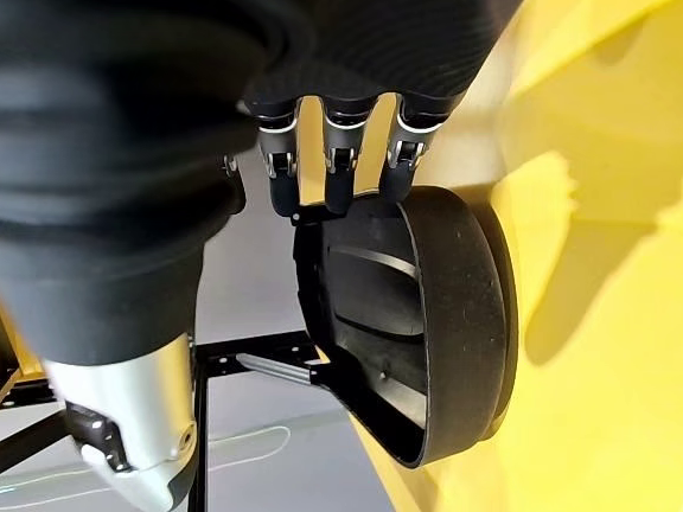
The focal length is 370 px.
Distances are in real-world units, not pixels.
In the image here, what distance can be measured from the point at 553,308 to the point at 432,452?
0.306ft

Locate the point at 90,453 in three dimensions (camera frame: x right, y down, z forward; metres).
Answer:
(-0.052, 0.041, 0.073)

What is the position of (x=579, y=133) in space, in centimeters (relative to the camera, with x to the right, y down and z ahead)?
(9.1, -4.7, 15.1)

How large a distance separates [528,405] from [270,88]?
0.19 metres

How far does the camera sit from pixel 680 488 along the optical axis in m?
0.12

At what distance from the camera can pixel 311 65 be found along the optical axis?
74 millimetres

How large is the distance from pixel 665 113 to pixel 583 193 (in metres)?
0.04

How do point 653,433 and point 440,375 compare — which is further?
point 440,375

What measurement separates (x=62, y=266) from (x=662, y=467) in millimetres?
183

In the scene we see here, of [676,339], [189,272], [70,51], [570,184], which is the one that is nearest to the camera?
[70,51]

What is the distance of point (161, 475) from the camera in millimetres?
79

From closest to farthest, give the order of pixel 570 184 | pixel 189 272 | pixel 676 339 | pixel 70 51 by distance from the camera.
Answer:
pixel 70 51 → pixel 189 272 → pixel 676 339 → pixel 570 184

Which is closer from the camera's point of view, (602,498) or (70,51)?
(70,51)

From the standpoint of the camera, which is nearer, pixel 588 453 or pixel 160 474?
pixel 160 474

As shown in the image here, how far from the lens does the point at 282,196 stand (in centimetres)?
17.5

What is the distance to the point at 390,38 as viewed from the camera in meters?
0.07

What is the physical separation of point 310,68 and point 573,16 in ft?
0.42

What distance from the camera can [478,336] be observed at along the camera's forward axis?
18.2 cm

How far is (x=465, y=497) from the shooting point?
254 mm

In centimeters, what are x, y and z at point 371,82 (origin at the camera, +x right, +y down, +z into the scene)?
(0.6, -3.7, 8.3)

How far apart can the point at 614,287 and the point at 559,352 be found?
0.133 ft

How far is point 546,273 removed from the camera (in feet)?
0.56

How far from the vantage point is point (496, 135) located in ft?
0.63
